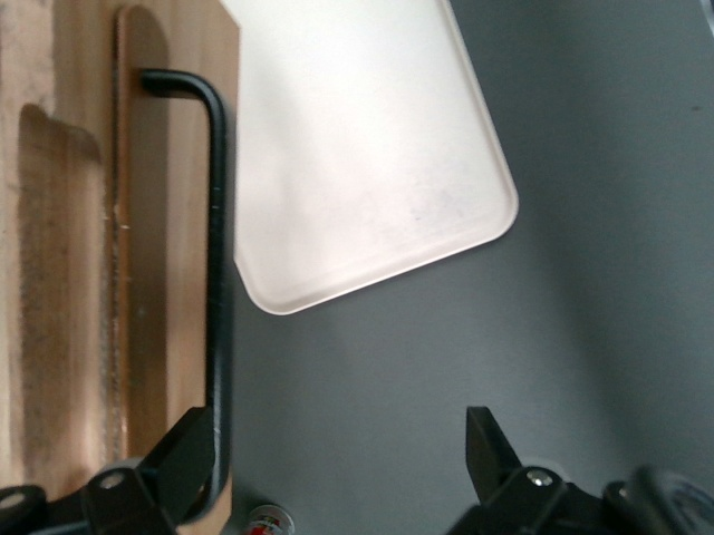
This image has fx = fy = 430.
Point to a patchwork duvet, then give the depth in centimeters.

Not visible

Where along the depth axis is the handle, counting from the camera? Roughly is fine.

16cm

